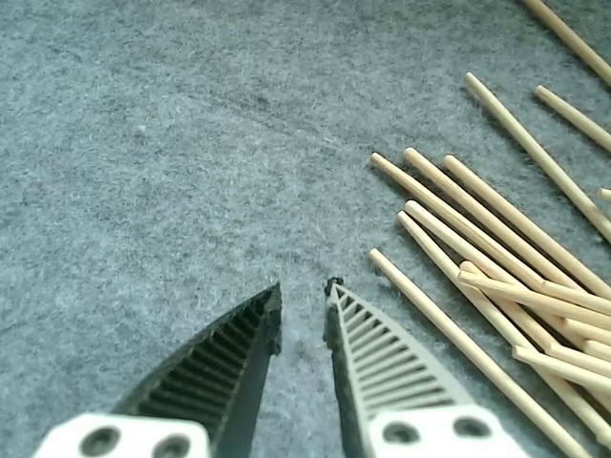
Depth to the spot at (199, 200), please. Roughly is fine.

That's 7 inches.

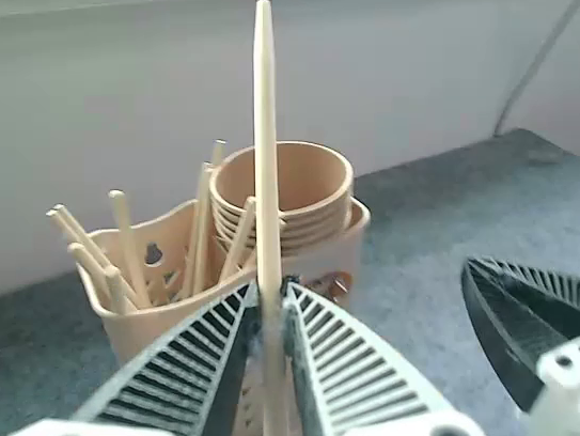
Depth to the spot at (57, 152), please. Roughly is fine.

That's 17 inches.

